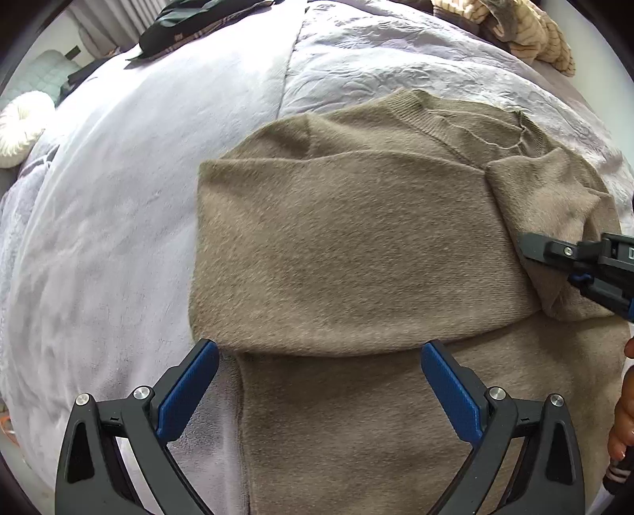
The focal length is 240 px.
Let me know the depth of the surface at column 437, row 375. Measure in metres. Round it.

0.09 metres

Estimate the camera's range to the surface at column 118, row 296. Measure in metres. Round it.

0.16 metres

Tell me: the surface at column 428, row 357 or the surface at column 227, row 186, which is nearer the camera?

the surface at column 428, row 357

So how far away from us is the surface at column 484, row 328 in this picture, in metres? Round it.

0.13 metres

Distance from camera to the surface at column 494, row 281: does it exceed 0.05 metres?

yes

